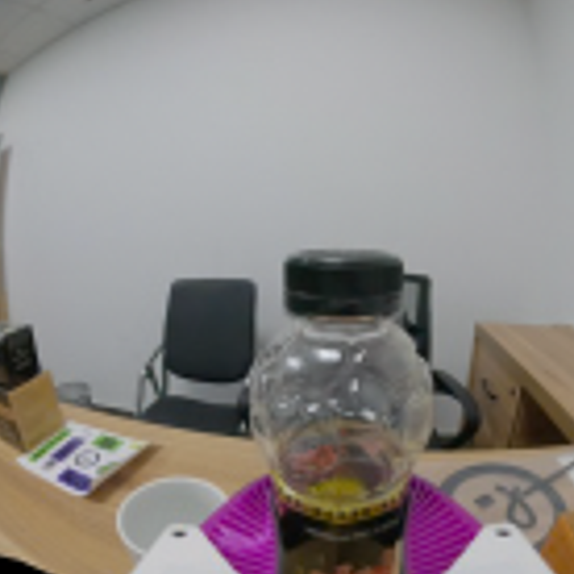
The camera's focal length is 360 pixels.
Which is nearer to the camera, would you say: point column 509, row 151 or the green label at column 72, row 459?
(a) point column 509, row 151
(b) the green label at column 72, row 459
b

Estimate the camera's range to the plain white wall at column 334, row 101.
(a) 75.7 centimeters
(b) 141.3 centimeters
b

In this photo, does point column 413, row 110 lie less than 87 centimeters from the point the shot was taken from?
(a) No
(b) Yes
a

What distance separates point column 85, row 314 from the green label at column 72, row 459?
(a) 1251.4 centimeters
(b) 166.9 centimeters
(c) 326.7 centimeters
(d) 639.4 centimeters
b

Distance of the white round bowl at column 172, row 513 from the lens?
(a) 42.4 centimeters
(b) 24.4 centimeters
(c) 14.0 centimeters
b

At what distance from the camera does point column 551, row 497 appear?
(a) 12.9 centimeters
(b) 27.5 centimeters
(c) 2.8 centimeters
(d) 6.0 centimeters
b

